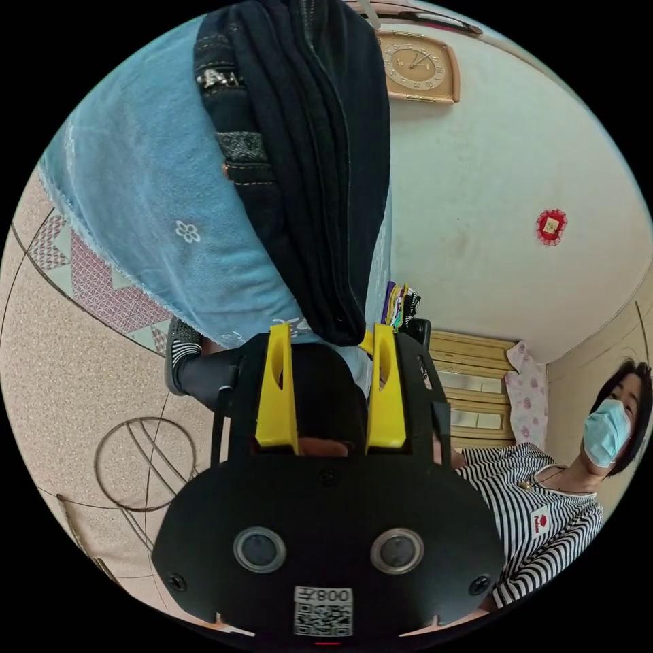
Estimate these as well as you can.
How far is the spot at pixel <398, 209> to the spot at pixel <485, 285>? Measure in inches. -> 46.7
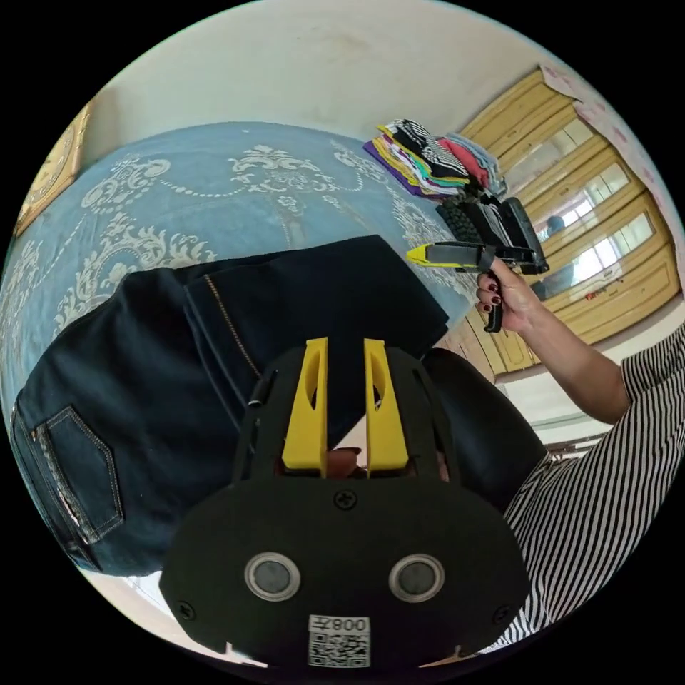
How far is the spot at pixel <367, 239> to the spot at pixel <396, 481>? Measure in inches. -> 19.3
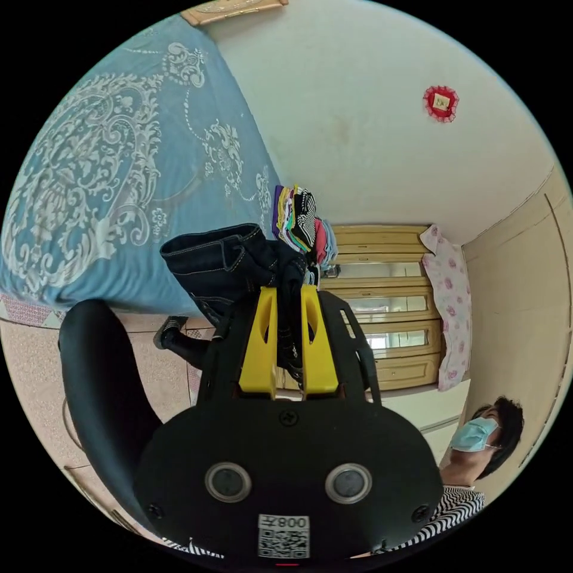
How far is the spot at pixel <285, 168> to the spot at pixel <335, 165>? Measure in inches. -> 18.2
